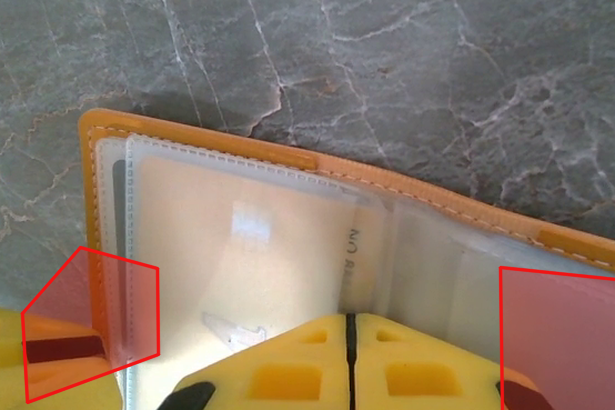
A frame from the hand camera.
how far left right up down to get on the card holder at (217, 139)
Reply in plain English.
Translate 1.2 inches to the left and 1.5 inches up.
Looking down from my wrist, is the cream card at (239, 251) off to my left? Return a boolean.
true
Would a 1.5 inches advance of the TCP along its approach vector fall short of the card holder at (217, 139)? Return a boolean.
false
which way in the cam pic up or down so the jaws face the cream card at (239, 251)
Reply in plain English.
That's a move up.
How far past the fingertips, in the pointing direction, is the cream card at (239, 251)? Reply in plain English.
0.3 inches from the fingertips.
